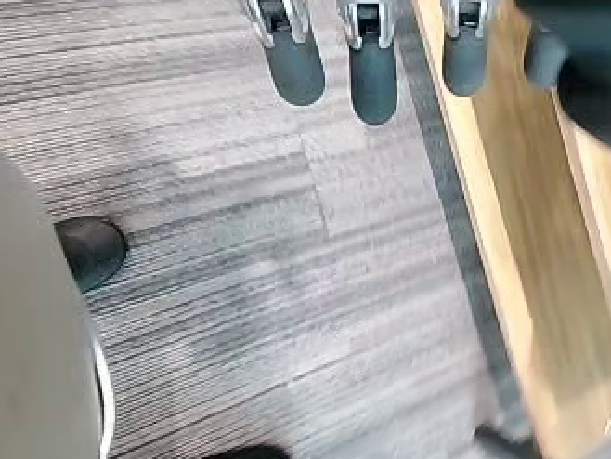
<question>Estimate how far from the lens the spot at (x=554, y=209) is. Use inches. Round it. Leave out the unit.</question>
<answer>20</answer>
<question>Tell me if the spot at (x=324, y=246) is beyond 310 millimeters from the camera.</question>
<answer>yep</answer>
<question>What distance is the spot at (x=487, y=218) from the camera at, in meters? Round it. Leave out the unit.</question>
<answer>0.52</answer>
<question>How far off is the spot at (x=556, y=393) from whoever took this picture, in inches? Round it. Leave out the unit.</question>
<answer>21</answer>
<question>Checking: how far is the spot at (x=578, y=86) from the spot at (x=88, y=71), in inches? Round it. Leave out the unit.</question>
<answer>21</answer>
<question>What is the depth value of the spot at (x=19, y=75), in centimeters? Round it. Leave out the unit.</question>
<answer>52</answer>
